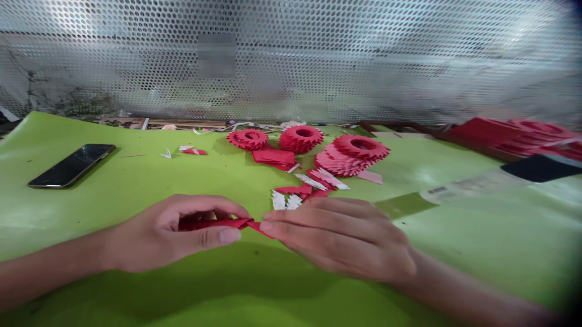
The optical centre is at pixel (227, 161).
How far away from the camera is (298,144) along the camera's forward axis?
358mm

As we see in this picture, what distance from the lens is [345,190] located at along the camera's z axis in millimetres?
297

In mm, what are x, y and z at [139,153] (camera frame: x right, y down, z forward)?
(-226, -26, 370)

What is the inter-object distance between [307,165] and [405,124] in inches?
22.66

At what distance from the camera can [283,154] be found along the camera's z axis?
0.365m

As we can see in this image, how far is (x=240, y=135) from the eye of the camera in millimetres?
393

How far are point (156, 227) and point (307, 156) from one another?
1.299 ft

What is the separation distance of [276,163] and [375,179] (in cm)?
22.5

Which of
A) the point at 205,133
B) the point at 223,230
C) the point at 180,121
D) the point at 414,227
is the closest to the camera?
the point at 223,230

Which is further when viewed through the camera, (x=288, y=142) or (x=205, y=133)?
(x=205, y=133)

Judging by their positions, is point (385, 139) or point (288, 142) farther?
point (385, 139)

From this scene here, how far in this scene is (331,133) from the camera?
51.3cm

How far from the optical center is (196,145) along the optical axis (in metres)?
0.405

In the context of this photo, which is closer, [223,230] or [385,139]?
[223,230]

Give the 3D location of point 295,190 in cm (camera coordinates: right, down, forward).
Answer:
(13.3, 7.6, 28.6)

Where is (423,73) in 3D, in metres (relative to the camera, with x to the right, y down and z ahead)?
(0.993, -0.595, 0.733)

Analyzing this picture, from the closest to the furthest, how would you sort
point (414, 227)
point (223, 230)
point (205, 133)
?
point (223, 230)
point (414, 227)
point (205, 133)

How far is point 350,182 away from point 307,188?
0.112 meters

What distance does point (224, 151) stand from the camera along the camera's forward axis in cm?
38.9

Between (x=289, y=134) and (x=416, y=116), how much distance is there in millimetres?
963

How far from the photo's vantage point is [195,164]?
0.345m

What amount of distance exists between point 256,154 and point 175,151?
0.689ft

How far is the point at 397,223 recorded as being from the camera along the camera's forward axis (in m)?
0.247
